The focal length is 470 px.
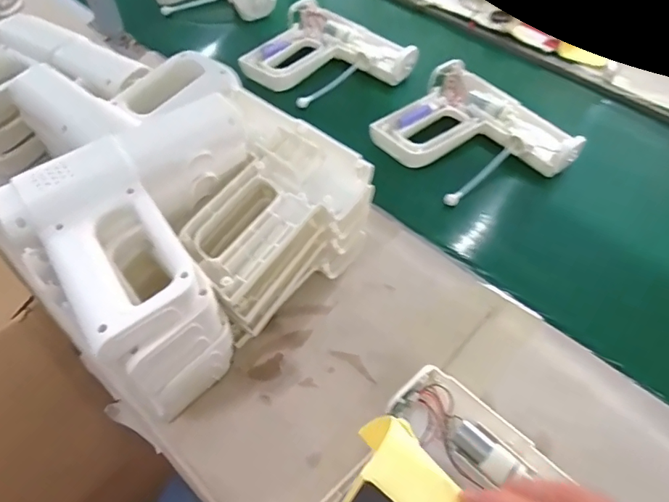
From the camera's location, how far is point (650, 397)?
1.467ft

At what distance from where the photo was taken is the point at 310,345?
1.557ft

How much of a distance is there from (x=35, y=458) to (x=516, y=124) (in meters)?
0.699

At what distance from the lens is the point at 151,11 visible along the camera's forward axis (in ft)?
2.708

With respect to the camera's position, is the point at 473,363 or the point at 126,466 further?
the point at 126,466

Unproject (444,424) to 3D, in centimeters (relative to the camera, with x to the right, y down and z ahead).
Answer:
(9.7, 15.3, 41.4)

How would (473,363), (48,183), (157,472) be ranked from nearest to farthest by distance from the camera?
(48,183)
(473,363)
(157,472)

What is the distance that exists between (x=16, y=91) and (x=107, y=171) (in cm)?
28.0

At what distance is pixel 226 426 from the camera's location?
1.403ft

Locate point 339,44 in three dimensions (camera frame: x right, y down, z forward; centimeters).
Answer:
(0.7, -31.8, 72.8)

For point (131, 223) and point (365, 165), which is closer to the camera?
point (131, 223)

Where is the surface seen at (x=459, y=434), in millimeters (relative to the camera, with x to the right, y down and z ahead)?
(105, 154, 393)

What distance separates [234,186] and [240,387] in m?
0.193

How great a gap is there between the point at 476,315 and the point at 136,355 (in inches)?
12.97

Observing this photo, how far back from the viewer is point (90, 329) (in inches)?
11.68

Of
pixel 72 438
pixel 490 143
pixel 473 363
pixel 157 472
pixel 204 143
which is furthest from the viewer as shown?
pixel 490 143

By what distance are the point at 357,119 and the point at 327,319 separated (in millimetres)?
359

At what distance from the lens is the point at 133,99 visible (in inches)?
20.68

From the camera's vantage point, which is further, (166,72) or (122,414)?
(166,72)

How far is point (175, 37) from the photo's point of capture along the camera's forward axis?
2.745 ft

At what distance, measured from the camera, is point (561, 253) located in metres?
1.088

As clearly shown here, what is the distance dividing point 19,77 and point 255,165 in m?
0.323

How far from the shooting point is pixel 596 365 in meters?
0.464
